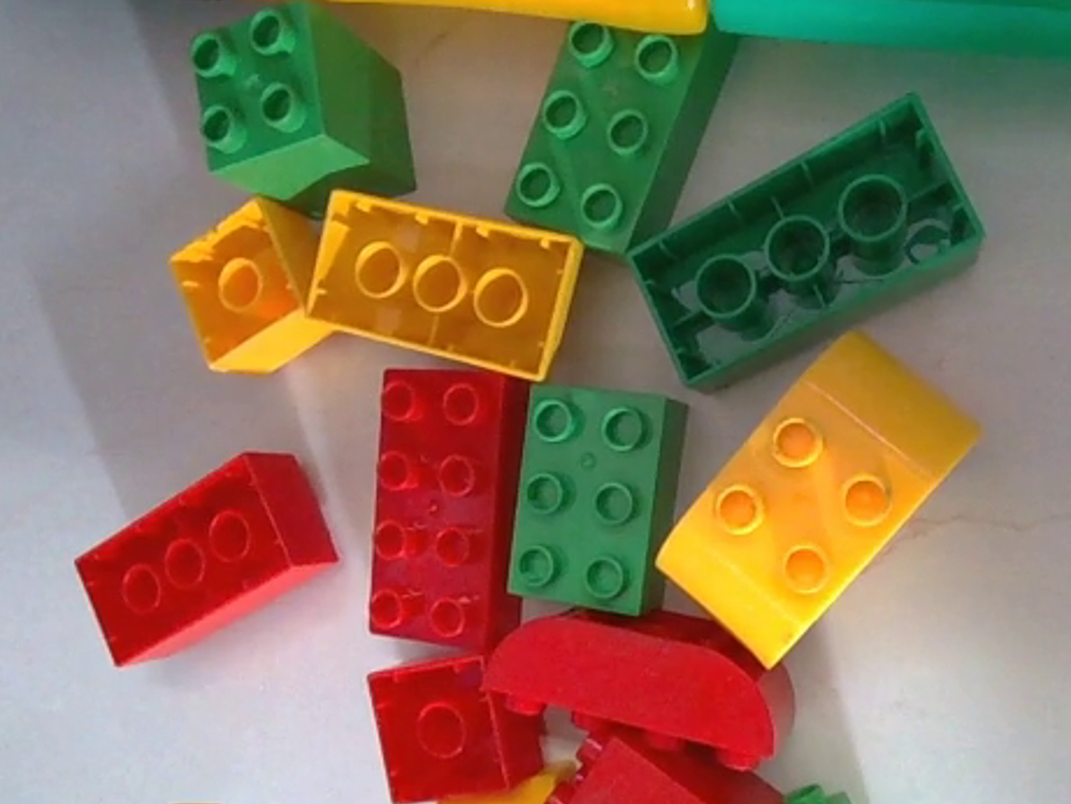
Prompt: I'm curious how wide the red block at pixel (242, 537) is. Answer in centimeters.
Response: It measures about 3 cm.

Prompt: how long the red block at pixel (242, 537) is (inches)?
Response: I make the red block at pixel (242, 537) about 3 in.

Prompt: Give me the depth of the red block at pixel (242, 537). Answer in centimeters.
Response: 23 cm or so.

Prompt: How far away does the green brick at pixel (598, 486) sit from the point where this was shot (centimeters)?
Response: Its depth is about 20 cm.

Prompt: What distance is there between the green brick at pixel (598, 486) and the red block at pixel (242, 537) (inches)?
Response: Around 4 in, point to point.

